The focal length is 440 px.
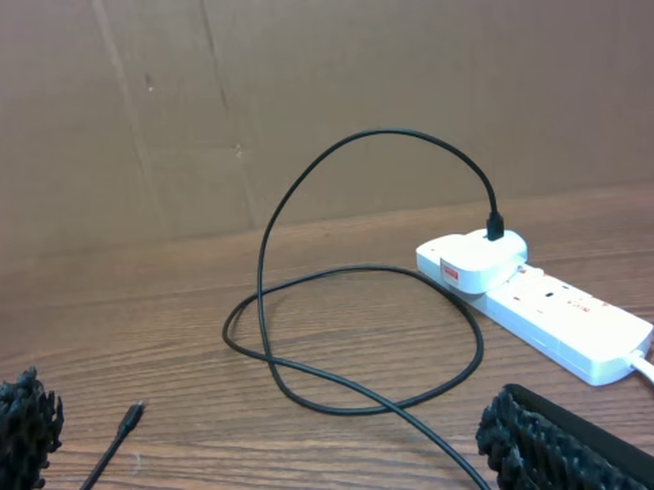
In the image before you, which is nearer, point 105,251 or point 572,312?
point 572,312

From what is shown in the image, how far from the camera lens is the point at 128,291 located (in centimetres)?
53.6

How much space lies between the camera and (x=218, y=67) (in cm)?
56.3

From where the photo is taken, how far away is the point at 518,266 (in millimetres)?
397

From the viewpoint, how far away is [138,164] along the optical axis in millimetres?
624

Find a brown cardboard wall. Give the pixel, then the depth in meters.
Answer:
[256,110], 0.585 meters

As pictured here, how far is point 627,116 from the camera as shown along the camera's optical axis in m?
0.569

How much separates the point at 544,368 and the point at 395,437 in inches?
4.92

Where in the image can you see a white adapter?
(469, 259)

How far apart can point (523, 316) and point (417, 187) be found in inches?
11.58

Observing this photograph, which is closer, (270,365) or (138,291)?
(270,365)

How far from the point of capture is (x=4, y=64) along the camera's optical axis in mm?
572

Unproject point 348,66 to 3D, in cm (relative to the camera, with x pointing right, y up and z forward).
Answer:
(2.6, 22.4, 55.6)

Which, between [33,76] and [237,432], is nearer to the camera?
[237,432]

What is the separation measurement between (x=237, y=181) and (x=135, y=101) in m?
0.179

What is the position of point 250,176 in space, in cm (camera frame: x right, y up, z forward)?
(-11.0, 9.8, 62.4)

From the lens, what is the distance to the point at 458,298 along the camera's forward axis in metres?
0.424

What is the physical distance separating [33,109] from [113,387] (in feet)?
1.493

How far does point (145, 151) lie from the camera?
2.020 feet
